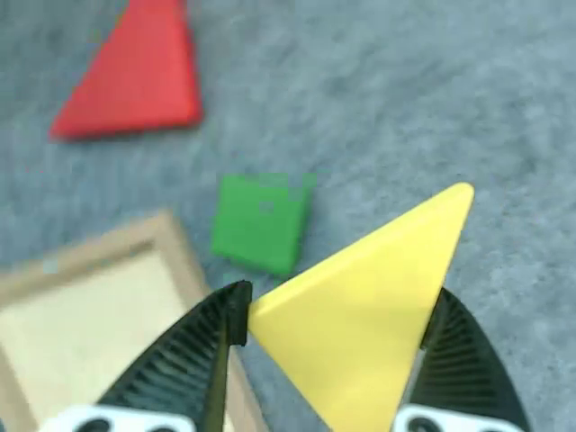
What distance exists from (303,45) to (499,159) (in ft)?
0.283

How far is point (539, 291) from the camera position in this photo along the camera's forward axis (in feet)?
0.504

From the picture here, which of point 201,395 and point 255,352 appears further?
point 255,352

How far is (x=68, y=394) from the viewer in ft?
0.640

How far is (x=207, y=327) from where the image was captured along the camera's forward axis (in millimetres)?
100

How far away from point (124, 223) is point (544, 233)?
0.565ft

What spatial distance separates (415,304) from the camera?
0.110m

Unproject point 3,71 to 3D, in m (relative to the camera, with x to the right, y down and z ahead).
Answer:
(-0.136, -0.067, 0.186)

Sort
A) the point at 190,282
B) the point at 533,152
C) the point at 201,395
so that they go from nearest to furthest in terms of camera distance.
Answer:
1. the point at 201,395
2. the point at 533,152
3. the point at 190,282

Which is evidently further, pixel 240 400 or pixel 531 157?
pixel 240 400

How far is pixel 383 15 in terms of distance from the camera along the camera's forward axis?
0.502ft

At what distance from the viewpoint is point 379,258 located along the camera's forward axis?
10.4cm

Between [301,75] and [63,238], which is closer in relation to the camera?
[301,75]

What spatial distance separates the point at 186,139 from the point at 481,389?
141 mm

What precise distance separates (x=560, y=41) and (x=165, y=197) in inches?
6.44

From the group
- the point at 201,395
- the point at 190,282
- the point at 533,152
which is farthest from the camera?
the point at 190,282

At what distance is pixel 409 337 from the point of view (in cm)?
11.6

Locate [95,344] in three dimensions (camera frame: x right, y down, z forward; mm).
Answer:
(-93, 59, 188)

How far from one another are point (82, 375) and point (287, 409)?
99mm

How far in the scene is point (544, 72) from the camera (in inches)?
5.69

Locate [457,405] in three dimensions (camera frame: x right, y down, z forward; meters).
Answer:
(0.031, 0.037, 0.079)

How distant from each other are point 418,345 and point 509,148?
8.2cm

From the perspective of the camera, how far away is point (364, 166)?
16.0cm
